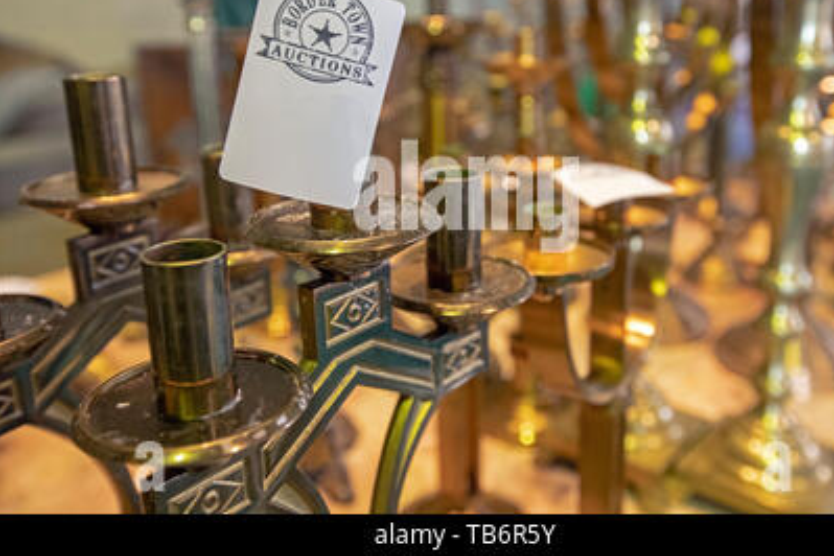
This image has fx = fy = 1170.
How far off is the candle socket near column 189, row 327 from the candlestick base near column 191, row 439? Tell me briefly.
They're about 4 centimetres apart.
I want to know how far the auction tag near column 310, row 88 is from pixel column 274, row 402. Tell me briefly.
10 centimetres or so.
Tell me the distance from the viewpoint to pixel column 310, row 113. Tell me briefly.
It's roughly 39 centimetres from the lens.
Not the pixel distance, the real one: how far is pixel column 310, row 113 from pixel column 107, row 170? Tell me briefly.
Around 13 centimetres.
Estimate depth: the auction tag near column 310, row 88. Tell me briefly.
Somewhere near 39 centimetres.
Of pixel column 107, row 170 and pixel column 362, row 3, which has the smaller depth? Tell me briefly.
It looks like pixel column 362, row 3 is nearer.
